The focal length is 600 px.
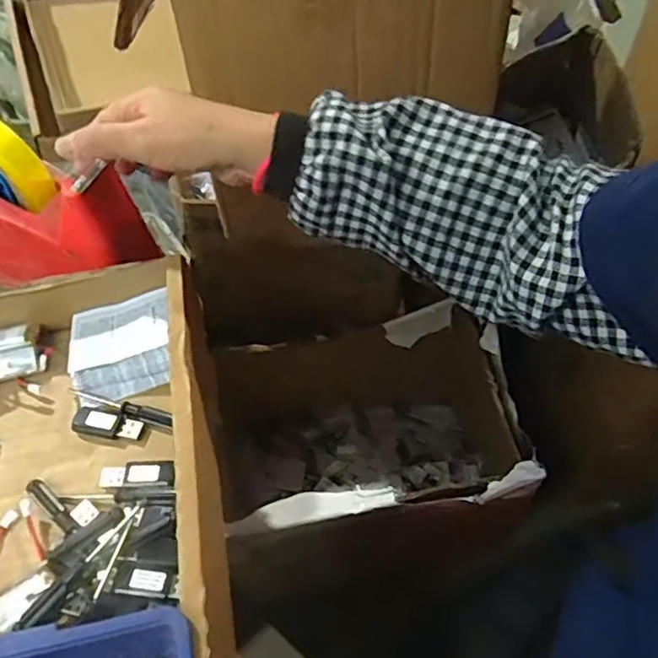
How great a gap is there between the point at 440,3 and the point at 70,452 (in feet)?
1.402

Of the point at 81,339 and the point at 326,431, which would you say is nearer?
the point at 81,339

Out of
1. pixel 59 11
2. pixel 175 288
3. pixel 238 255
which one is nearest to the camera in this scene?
pixel 175 288

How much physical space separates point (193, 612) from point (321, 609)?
2.571ft

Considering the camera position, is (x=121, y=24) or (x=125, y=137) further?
(x=121, y=24)

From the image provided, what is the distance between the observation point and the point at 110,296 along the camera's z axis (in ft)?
1.365

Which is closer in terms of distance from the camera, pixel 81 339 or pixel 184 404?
pixel 184 404

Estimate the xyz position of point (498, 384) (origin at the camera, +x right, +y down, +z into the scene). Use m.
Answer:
(0.237, 0.078, 0.845)

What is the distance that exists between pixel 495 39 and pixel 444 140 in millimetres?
193

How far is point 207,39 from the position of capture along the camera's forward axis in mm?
504

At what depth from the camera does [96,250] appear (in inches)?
15.90

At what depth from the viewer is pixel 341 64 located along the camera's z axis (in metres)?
0.519

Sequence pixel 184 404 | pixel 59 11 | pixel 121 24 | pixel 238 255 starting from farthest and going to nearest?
pixel 59 11
pixel 238 255
pixel 121 24
pixel 184 404

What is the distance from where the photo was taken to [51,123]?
898 mm

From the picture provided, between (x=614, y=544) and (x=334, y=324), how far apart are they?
0.552 metres

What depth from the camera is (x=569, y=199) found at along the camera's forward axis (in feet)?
1.097

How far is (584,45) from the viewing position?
93.7 cm

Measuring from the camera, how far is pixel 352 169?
1.139ft

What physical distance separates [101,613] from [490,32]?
49.2 centimetres

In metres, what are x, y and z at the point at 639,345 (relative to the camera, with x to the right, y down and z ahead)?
(0.162, 0.009, 0.313)

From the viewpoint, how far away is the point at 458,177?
354mm

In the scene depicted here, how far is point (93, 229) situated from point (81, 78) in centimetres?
69.1

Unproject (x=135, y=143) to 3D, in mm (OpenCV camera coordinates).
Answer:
(-116, -111, 360)
